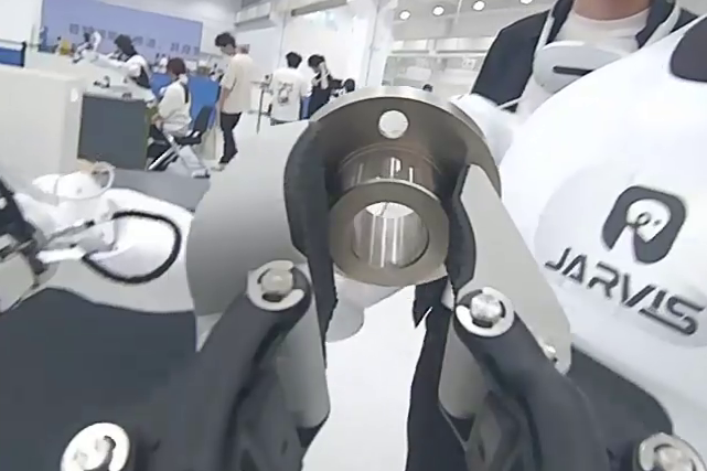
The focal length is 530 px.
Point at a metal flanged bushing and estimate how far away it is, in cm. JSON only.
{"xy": [395, 151], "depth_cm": 13.3}
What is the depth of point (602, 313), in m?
0.22
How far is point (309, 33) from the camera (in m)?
7.71
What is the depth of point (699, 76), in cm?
25.0
